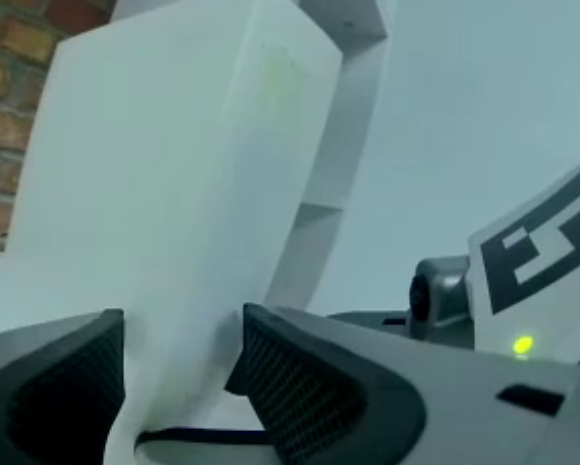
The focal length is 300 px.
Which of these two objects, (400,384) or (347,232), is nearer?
(400,384)

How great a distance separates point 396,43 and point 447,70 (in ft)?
0.31

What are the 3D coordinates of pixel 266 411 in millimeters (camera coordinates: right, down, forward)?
(-4, 58, 99)

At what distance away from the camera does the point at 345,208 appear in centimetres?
41.7

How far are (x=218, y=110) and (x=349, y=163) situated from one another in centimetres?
35.8

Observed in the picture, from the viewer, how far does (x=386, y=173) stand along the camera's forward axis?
1.593 ft

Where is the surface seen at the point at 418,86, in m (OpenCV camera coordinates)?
(0.223, -0.223, 0.485)

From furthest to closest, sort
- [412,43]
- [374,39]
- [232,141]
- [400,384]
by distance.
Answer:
[412,43], [374,39], [232,141], [400,384]

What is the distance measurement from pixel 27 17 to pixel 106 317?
365 mm

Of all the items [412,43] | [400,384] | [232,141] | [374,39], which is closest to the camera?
[400,384]

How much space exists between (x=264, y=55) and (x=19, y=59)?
0.34 meters

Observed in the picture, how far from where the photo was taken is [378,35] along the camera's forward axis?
0.38m

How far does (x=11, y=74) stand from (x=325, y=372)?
0.39 m

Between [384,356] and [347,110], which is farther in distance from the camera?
[347,110]

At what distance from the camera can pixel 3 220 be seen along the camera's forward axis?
10.80 inches

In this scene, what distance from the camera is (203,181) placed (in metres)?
0.09

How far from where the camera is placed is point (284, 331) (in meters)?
0.09

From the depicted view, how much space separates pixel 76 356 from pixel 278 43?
0.355 feet

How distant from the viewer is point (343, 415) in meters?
0.07

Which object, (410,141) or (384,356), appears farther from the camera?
(410,141)

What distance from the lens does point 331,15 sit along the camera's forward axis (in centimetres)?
35.2

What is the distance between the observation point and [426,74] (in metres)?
0.48

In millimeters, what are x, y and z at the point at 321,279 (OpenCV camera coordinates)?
(45, 66, 467)
